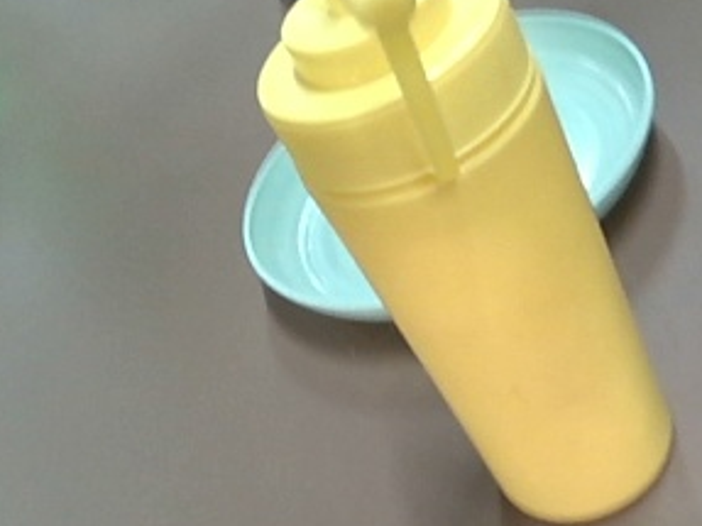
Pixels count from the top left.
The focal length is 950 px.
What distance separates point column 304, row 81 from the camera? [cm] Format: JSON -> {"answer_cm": 21}
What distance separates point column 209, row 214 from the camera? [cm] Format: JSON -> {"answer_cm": 53}
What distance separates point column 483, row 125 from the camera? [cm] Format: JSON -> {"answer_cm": 20}
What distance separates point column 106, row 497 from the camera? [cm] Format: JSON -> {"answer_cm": 41}
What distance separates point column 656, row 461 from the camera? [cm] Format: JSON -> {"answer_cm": 28}
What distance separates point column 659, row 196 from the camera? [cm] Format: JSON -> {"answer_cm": 38}
